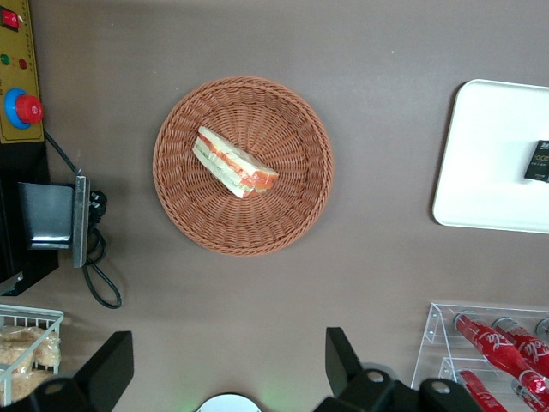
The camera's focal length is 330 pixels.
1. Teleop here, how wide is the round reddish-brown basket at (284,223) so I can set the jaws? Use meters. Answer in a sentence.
The round reddish-brown basket at (284,223) is roughly 0.293 m across.
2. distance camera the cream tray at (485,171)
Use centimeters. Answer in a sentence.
Relative to the camera, the cream tray at (485,171) sits at a depth of 62.2 cm.
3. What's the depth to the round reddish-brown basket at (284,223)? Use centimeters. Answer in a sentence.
In this image, the depth of the round reddish-brown basket at (284,223) is roughly 59.8 cm.
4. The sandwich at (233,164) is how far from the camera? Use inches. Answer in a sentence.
From where the picture was taken, the sandwich at (233,164) is about 19.4 in away.
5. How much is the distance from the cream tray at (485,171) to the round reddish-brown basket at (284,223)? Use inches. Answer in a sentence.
The cream tray at (485,171) and the round reddish-brown basket at (284,223) are 15.5 in apart.
